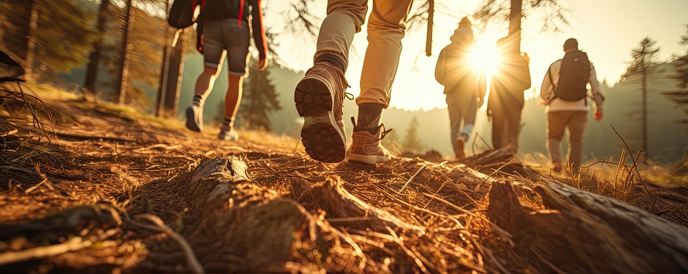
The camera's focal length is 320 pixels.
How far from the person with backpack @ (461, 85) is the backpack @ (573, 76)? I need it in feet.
3.6 feet.

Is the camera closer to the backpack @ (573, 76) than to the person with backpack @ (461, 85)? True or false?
True.

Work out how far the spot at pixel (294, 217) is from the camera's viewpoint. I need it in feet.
3.2 feet.

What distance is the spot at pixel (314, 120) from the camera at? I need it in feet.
4.7 feet.

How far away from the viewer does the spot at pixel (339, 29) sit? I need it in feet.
5.1 feet.

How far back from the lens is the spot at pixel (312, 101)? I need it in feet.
4.7 feet.

